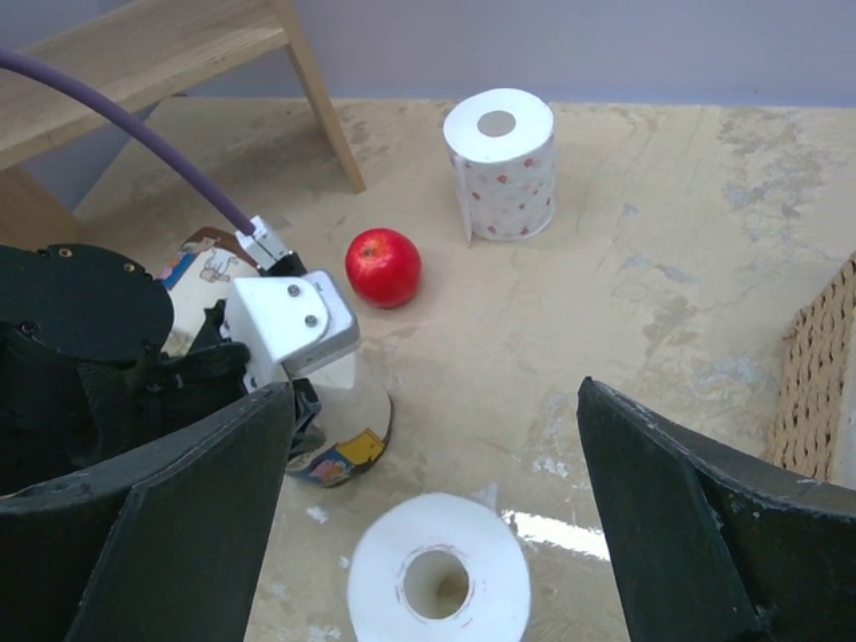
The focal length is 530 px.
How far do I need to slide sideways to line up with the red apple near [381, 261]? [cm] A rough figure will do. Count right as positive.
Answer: -5
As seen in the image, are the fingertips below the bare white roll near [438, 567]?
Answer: no
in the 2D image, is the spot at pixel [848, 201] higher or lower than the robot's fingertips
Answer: higher
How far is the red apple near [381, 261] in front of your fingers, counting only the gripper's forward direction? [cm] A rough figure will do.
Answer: 29
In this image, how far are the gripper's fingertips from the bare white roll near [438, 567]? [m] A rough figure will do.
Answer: 0.22
